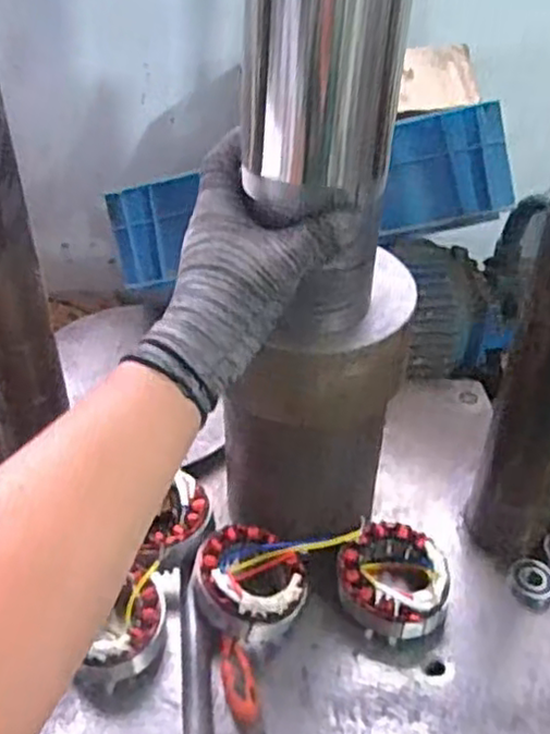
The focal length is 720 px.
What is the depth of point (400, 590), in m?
0.554
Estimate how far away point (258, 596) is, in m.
0.546
